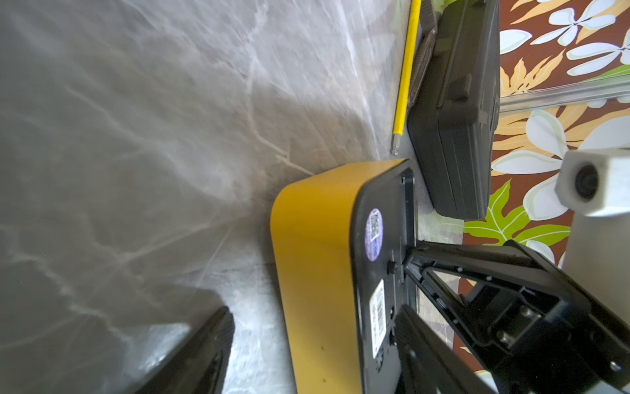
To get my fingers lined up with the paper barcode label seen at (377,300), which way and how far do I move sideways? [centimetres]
right: 3.0 centimeters

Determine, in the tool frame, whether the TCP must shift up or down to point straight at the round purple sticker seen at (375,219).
up

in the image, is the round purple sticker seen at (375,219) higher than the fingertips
yes

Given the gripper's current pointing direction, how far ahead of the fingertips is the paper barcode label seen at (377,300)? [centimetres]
about 1.0 centimeters

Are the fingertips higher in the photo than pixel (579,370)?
yes

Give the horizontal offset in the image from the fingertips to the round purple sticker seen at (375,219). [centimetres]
right: 2.8 centimeters

